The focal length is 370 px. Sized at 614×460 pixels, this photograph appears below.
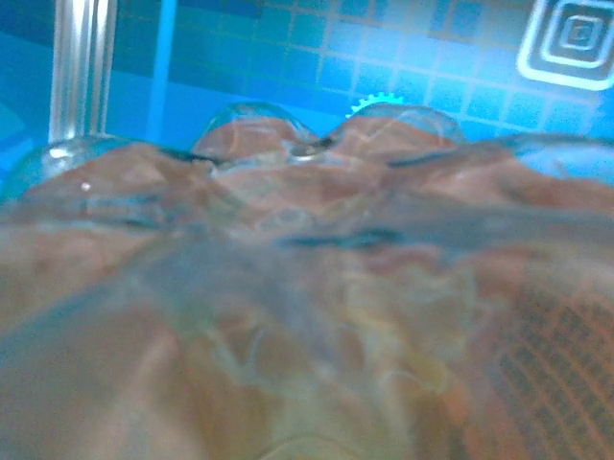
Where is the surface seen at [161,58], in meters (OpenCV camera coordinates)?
(-0.158, -0.186, 0.404)

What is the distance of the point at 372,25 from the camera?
1.221 ft

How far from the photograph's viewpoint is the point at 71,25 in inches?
14.94

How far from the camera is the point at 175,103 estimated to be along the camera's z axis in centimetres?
41.1

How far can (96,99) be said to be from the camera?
1.349 ft

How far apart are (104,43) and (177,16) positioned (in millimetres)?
86

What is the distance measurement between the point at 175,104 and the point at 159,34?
0.08 meters

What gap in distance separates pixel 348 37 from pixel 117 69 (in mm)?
256

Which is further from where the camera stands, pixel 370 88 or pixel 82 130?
pixel 82 130

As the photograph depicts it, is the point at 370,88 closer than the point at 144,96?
Yes

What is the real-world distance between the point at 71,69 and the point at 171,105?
10.5 cm

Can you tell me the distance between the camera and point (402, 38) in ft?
1.22

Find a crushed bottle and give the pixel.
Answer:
(307, 287)

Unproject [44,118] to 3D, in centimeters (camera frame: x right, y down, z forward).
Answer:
(-28.7, -12.2, 40.4)

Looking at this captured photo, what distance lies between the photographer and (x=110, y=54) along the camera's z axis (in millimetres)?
407

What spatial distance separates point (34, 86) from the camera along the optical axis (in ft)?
1.31

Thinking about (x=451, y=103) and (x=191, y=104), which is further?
(x=191, y=104)

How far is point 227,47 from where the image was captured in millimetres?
393
